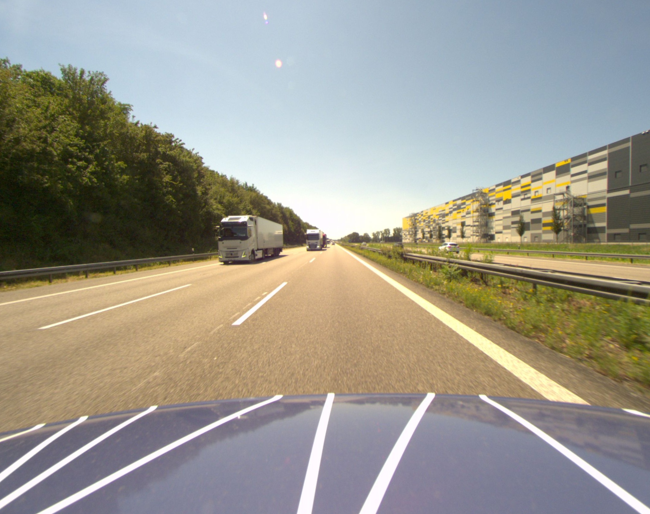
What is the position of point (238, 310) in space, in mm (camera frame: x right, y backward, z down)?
(-2179, -7575, 1333)

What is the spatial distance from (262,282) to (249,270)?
6310mm

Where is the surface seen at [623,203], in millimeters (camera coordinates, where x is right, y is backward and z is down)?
(79626, -76250, -14225)

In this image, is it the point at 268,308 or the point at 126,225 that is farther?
the point at 126,225

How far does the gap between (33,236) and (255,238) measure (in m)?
13.5

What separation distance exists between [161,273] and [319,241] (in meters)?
37.4

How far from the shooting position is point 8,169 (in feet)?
54.0

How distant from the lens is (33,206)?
18313 millimetres

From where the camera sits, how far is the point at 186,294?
10.3m

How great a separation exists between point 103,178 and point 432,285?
23709 mm

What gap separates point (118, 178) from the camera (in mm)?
23149

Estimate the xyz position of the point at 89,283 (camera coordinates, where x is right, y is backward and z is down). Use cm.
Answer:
(-1125, -1451, 122)

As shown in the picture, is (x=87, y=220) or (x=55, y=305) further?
(x=87, y=220)

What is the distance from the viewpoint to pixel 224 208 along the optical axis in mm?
50963

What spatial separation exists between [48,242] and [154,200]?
38.6 ft

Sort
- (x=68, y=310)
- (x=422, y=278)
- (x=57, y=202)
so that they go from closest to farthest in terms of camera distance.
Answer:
1. (x=68, y=310)
2. (x=422, y=278)
3. (x=57, y=202)

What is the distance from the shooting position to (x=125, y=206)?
25353mm

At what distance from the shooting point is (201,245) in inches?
1503

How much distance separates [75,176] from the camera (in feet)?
63.0

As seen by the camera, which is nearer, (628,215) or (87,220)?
(87,220)

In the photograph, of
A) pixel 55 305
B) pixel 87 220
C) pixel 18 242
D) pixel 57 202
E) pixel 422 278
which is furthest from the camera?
pixel 87 220

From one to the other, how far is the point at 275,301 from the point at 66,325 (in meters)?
4.64

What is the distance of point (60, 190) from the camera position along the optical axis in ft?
60.3
